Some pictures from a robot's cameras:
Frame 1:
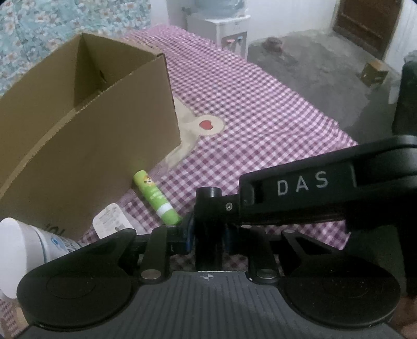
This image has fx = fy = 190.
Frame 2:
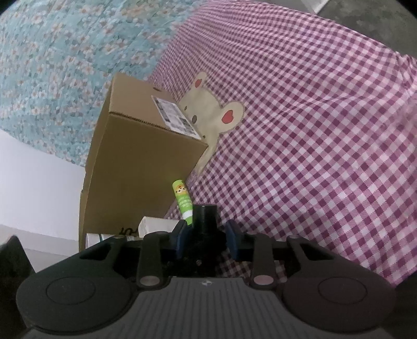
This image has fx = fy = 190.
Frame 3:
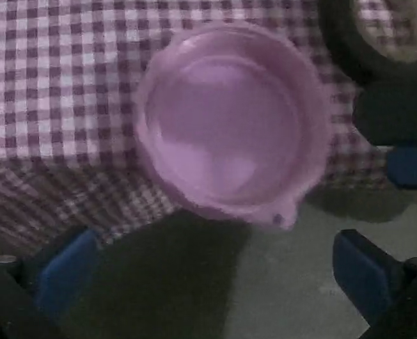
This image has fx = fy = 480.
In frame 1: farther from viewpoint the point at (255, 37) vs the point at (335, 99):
the point at (255, 37)
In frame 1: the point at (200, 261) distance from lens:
117 millimeters
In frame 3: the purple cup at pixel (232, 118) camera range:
170 millimeters
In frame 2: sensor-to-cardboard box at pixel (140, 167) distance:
188 millimeters
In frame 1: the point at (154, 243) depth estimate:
82 millimeters
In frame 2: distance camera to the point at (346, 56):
94 millimeters
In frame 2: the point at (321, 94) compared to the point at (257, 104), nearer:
the point at (321, 94)
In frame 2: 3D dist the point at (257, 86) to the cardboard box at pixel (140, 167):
137 millimeters
